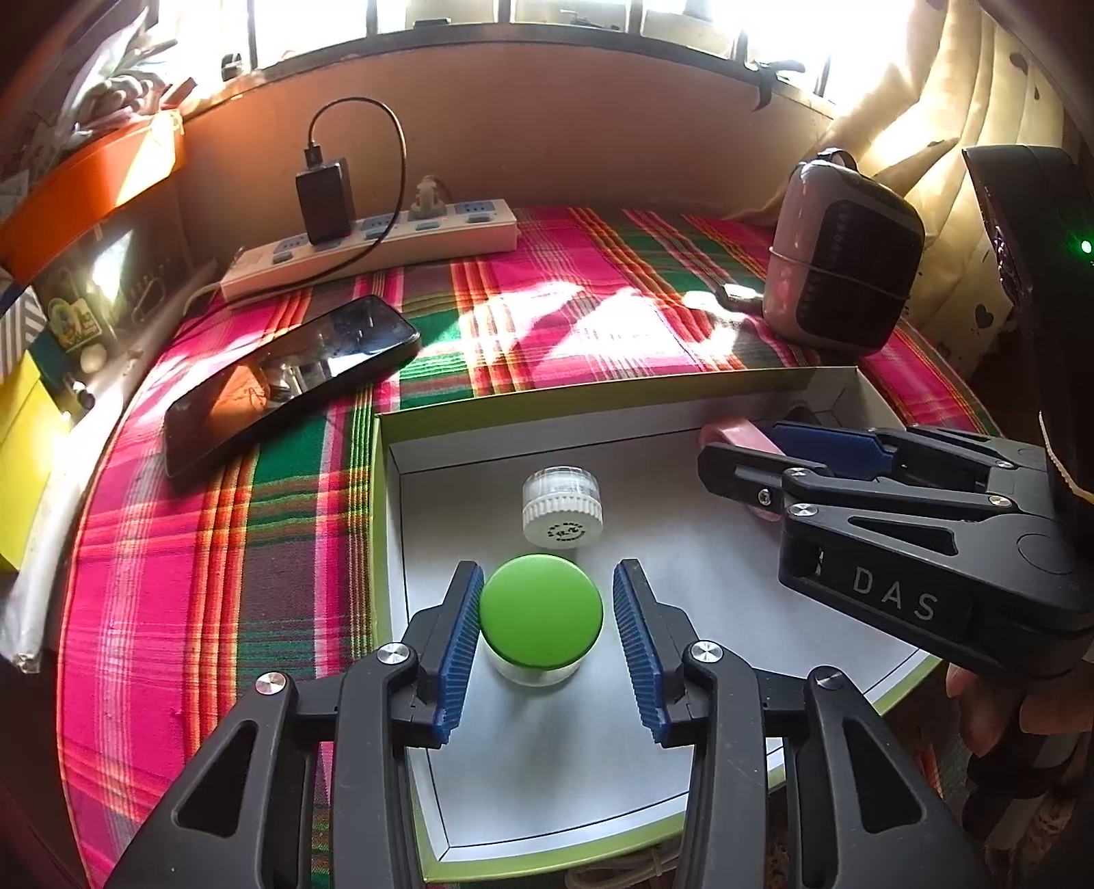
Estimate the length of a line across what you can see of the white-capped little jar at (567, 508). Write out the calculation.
Real size ≈ 2.6 cm
Opposite edges: (522, 508), (602, 508)
Apparent size = 602 - 522 = 80 px
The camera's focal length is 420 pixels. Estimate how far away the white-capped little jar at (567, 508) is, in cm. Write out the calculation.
Distance from the camera = focal length × real size / apparent size = 420 × 2.6 / 80 = 13.7 cm
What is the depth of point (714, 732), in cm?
5.6
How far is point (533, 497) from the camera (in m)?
0.14
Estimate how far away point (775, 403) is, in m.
0.19
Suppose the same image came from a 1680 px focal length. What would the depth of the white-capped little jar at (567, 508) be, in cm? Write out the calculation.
Distance from the camera = focal length × real size / apparent size = 1680 × 2.6 / 80 = 54.6 cm
